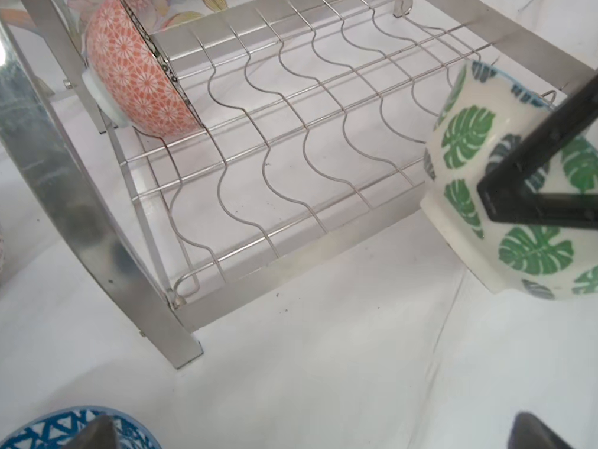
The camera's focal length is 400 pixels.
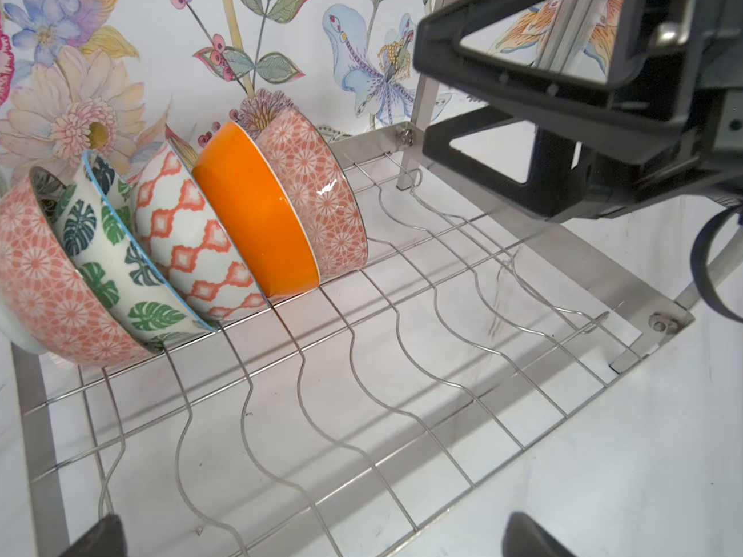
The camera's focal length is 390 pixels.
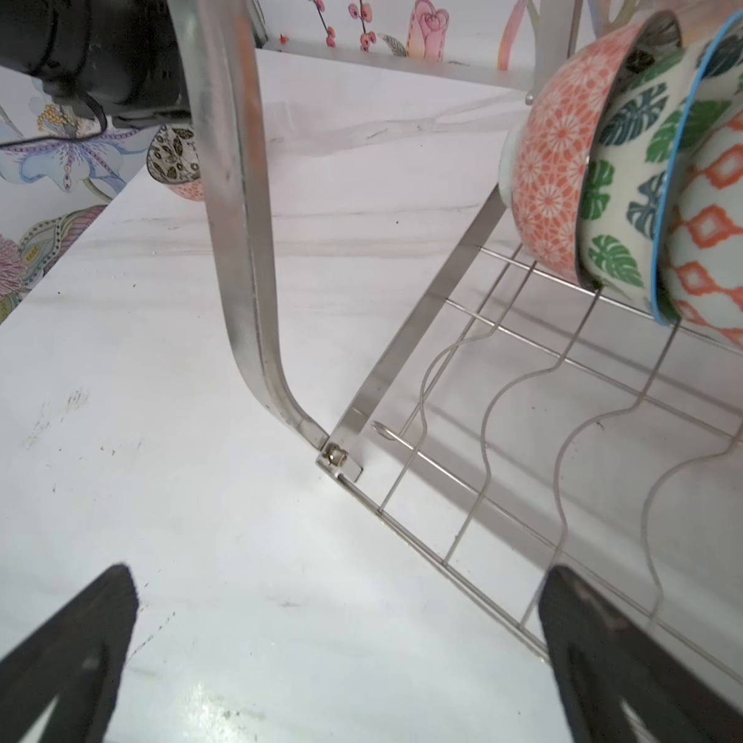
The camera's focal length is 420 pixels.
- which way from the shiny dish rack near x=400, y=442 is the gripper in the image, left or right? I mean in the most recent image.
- Left.
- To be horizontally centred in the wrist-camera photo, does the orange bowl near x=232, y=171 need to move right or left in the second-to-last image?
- Right.
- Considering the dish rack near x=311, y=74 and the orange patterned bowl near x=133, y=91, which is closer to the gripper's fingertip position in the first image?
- The orange patterned bowl.
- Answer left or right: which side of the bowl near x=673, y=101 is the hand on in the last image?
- Left.
